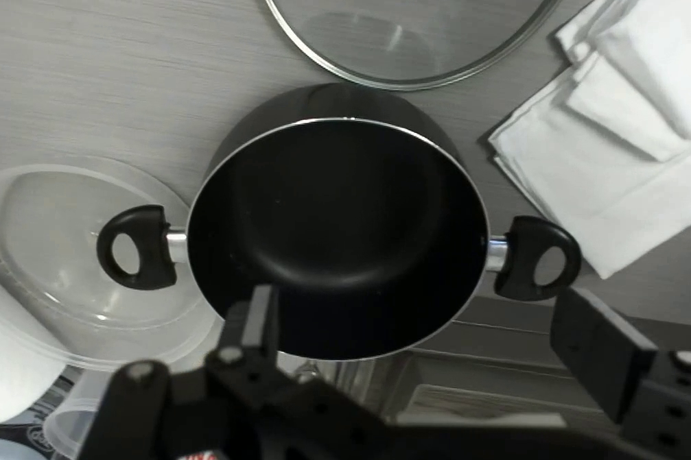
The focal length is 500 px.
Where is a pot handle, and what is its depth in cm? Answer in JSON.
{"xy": [536, 235], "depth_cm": 40.3}
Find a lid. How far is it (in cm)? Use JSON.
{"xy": [30, 214], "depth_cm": 51.2}
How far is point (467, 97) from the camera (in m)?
0.432
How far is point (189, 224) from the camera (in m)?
0.400
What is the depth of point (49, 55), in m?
0.417
